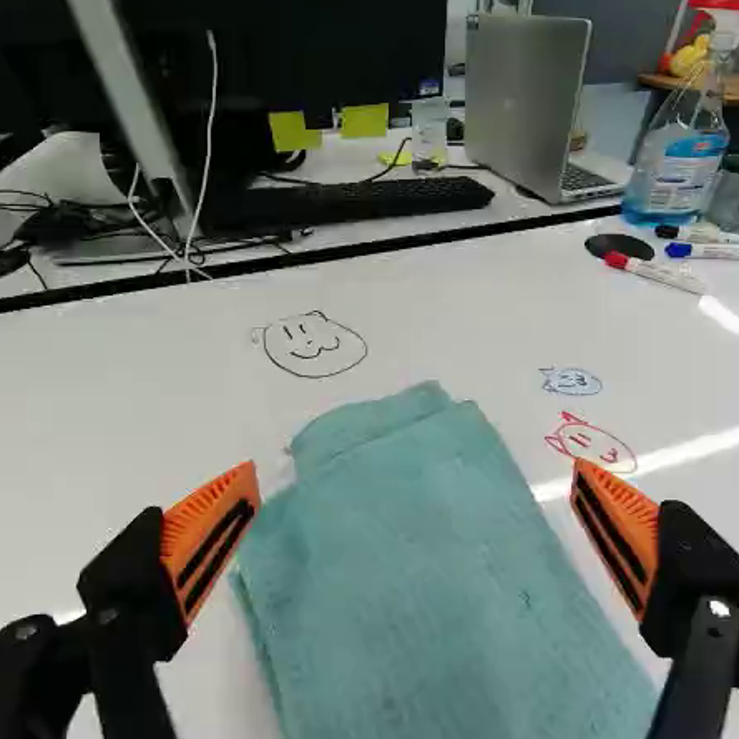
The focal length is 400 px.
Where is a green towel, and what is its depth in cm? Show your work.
Location: (432, 587)
Edge pixels: (261, 662), (570, 559)
Span in the image = √((570 - 261)² + (662 - 559)²) = 326 px
Real span ≈ 18.4 cm
Distance from the camera = focal length · real span / span in the image = 400 · 18.4 / 326 = 22.6 cm
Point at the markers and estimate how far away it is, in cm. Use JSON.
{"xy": [656, 273], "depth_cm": 48.1}
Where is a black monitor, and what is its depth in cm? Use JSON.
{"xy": [324, 45], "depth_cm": 47.3}
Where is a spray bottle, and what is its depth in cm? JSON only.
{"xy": [680, 170], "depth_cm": 54.2}
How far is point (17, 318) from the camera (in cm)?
41.2
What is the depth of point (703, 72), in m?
0.51
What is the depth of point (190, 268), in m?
0.50
